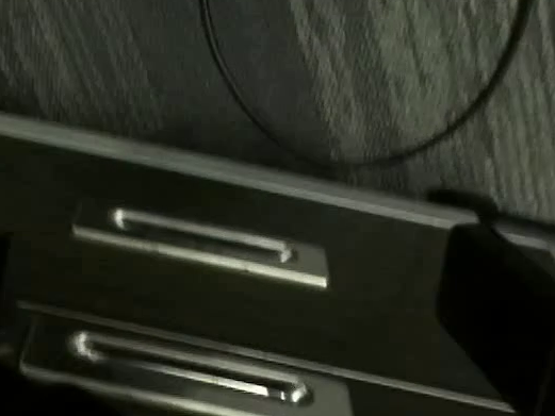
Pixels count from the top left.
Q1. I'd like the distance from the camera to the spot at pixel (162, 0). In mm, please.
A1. Its depth is about 930 millimeters.

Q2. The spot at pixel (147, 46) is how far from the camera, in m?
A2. I'd say 0.951 meters.

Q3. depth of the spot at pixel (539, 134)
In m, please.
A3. 1.040 meters.

